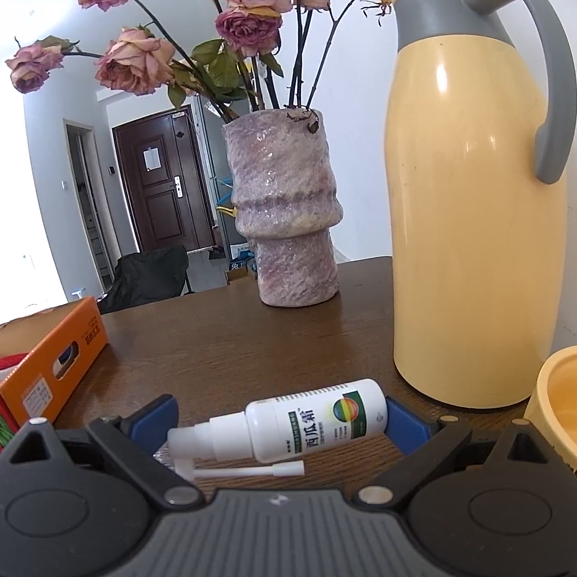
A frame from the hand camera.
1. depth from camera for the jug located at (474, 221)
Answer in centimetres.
It's about 15.8 centimetres away.
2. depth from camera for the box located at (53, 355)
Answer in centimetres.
It's about 28.3 centimetres away.
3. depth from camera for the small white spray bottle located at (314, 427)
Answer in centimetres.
It's about 12.0 centimetres away.
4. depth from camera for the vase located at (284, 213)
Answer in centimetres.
It's about 34.8 centimetres away.
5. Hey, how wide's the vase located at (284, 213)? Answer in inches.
About 4.9 inches across.
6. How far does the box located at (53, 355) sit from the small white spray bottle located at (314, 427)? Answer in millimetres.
About 297 millimetres.
